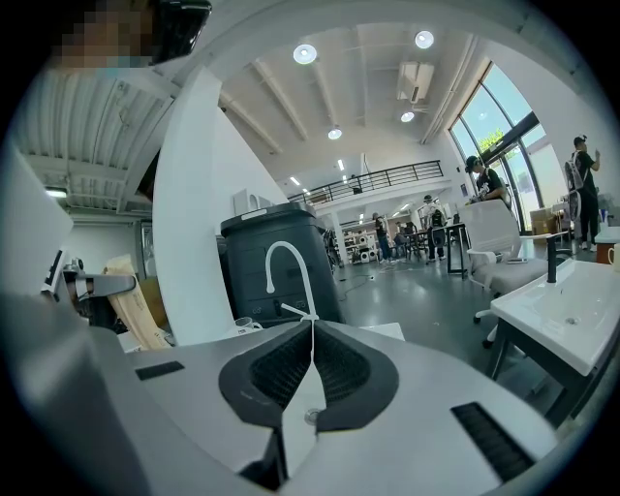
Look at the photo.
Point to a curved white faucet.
(305,278)
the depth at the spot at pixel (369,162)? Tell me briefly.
Close to 5.07 metres.
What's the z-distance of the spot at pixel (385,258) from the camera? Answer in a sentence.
It's about 4.25 metres away.
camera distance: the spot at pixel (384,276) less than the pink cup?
I can't see the pink cup here.
